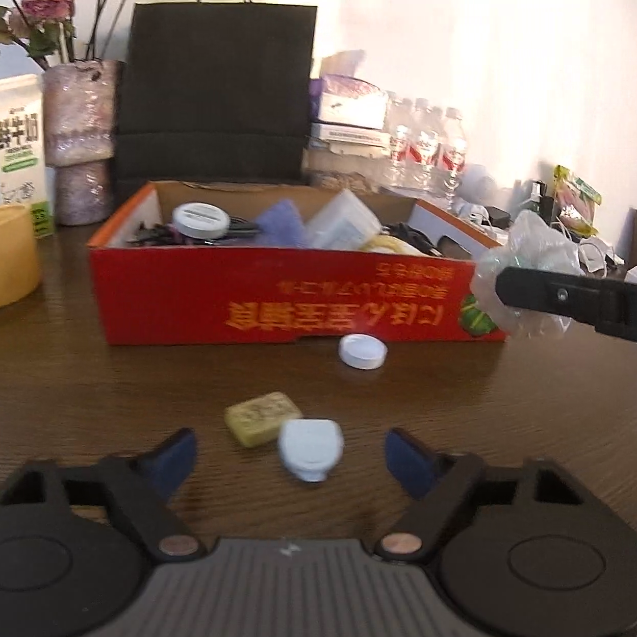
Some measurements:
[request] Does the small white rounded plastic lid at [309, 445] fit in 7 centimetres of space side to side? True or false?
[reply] True.
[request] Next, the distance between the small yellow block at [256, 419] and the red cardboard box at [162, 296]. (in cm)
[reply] Best guess: 10.0 centimetres.
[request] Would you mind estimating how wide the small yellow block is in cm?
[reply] It's about 2.4 centimetres across.
